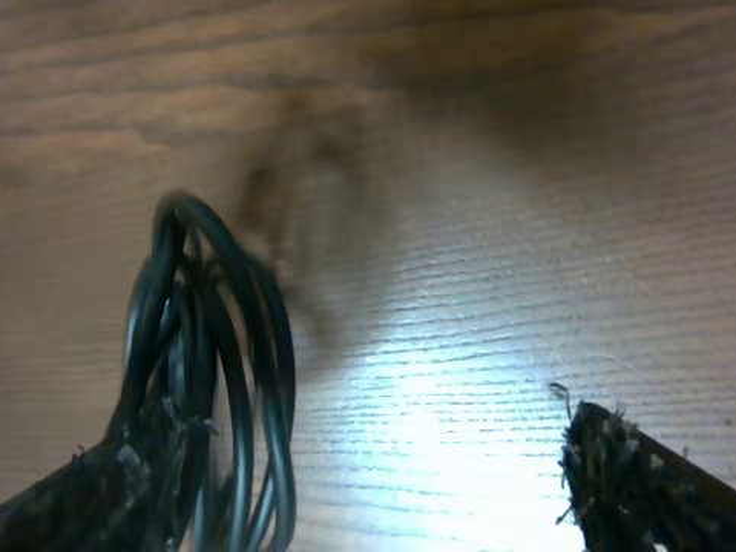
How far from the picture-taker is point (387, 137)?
7.01 inches

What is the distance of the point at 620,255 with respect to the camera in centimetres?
16.7

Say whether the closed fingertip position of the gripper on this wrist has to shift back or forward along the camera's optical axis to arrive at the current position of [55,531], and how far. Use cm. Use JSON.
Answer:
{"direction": "back", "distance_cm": 3.7}

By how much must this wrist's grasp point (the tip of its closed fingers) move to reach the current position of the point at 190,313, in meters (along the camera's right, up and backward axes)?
(-0.057, 0.022, -0.067)

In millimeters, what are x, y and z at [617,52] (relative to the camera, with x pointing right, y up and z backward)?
(79, 70, -156)

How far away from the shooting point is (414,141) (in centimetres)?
17.6

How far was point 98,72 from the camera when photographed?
200mm

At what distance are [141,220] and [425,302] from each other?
0.124m

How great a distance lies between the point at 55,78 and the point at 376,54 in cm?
13.8

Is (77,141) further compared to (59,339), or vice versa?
(59,339)

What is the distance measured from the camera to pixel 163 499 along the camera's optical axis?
3.37 inches

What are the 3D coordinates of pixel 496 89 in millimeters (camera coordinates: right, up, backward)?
(43, 62, -167)

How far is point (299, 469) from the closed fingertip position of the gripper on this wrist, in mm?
131

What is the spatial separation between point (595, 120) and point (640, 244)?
0.143 ft

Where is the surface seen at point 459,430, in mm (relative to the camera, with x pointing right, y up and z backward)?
(35, -60, -193)

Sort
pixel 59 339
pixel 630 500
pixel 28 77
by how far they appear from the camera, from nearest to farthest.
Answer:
pixel 630 500
pixel 28 77
pixel 59 339

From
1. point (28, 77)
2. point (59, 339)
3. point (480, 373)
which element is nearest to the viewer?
point (480, 373)

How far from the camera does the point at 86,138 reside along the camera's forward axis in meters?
0.207

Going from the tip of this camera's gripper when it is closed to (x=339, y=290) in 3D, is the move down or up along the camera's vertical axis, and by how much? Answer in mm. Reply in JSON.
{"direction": "up", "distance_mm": 29}

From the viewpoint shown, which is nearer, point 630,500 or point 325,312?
point 630,500

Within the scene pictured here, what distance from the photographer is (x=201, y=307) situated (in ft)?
0.534

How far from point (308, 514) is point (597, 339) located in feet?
0.461

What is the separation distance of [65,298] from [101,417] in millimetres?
60

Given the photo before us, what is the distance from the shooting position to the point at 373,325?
19.3 cm

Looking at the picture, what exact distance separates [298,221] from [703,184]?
0.138 m

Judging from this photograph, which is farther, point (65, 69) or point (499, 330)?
point (65, 69)

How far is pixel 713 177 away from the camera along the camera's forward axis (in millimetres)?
157
